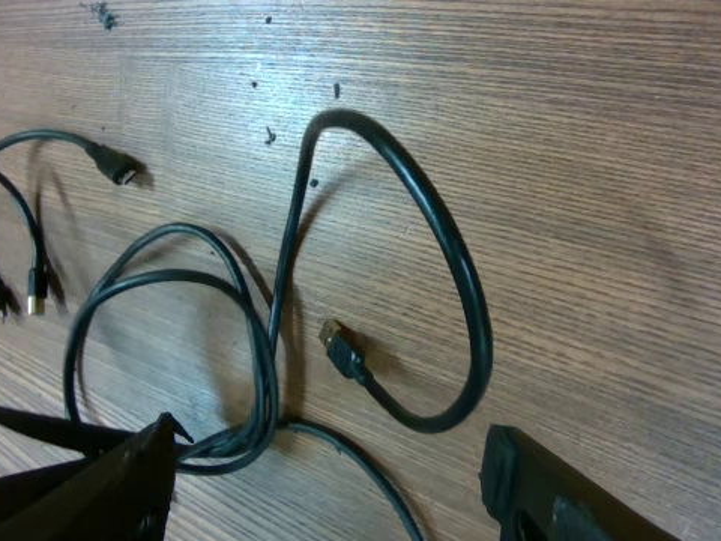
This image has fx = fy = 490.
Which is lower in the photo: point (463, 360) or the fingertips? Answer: The fingertips.
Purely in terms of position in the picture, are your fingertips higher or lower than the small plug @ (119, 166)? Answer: Lower.
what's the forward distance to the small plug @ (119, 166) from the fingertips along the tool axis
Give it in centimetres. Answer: 20.7
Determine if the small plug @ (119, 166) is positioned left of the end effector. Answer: Yep.
